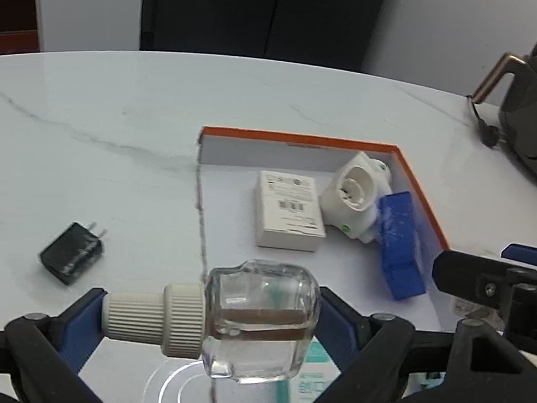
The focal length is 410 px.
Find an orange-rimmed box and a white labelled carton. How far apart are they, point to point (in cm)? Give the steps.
Orange-rimmed box: pixel (358, 278), depth ≈ 35.4 cm
White labelled carton: pixel (289, 218), depth ≈ 35.7 cm
Difference across the image ≈ 8.5 cm
Depth difference = 35.7 - 35.4 = 0.3 cm
Distance = √(difference across the image² + depth difference²) = √(8.5² + 0.3²) = 8.5 cm
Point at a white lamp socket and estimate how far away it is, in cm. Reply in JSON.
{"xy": [357, 196], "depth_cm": 37.1}
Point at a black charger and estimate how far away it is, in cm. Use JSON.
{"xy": [73, 253], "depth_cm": 30.9}
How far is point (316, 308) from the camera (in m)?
0.12
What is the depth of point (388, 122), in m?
0.55
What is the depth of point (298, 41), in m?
1.35
